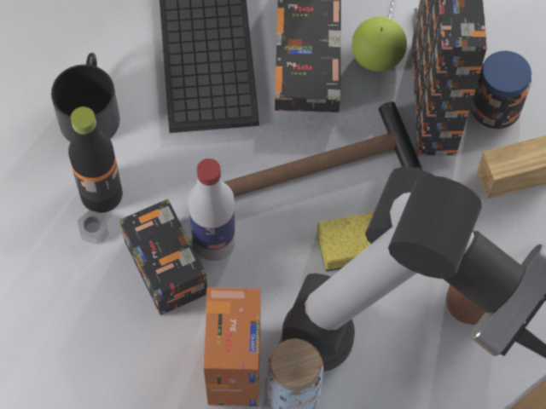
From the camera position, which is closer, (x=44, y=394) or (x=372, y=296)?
(x=372, y=296)

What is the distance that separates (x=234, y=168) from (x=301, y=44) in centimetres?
20.8

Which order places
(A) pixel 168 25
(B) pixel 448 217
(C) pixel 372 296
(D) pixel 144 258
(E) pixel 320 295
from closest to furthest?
(B) pixel 448 217 < (C) pixel 372 296 < (E) pixel 320 295 < (D) pixel 144 258 < (A) pixel 168 25

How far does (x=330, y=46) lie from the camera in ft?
6.720

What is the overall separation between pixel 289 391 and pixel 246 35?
588mm

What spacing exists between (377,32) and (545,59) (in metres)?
0.265

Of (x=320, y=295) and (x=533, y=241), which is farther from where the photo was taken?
(x=533, y=241)

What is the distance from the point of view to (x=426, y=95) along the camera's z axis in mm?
1909

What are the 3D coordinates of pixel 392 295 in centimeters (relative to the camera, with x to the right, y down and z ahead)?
(16.3, 12.4, 193.4)

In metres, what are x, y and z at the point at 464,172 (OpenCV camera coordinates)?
(0.273, -0.046, 2.011)

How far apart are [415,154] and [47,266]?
1.764 feet

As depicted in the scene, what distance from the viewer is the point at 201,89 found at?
6.705 ft

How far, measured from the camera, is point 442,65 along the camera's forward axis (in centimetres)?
178.5

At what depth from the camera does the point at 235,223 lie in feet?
6.292

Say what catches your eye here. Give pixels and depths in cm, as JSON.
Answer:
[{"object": "mug", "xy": [85, 93], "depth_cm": 205.1}, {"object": "nut", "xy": [90, 219], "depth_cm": 196.4}]

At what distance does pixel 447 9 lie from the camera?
176.8 cm

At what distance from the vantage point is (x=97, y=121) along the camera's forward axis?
77.20 inches

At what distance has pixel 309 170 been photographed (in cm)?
198.9
